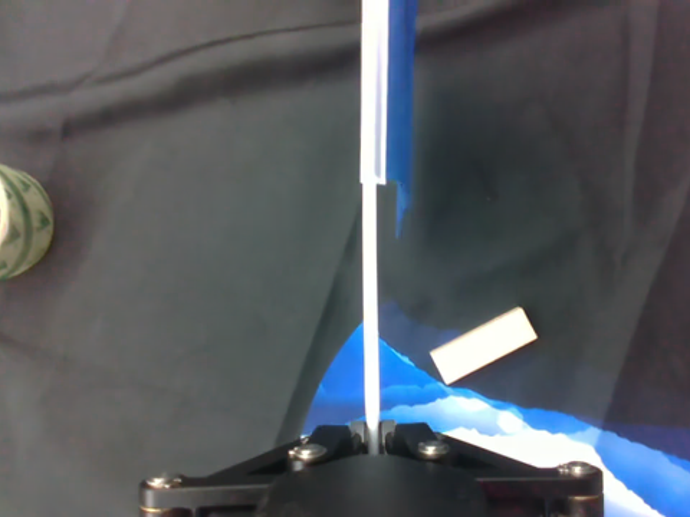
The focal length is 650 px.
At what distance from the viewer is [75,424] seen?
48.6 centimetres

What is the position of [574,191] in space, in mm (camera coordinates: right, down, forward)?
(171, -50, 476)

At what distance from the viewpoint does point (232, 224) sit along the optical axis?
1.594 ft

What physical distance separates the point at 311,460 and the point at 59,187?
42.5 cm

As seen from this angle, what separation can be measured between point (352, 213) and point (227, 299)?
0.11 m

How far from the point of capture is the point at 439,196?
1.575 feet

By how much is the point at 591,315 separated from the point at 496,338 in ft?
0.25

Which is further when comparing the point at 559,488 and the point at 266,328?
the point at 266,328

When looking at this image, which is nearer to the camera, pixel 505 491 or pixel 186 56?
pixel 505 491

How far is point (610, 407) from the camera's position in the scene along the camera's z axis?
0.47 meters

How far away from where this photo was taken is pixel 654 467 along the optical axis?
0.47 m

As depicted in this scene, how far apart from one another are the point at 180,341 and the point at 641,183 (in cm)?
36.1

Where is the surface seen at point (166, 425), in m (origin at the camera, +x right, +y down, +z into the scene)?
(-0.129, 0.122, 0.483)

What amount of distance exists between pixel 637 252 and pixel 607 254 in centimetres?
2.3

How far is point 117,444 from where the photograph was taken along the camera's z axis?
48.4 centimetres

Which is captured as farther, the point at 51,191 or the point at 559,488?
the point at 51,191

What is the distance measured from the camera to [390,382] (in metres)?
0.48

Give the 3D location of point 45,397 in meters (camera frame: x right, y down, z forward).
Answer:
(-0.216, 0.100, 0.487)

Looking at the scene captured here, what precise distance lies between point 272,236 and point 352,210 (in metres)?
0.06

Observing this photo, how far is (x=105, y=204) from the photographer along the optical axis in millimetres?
490

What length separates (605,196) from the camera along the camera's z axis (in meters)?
0.47
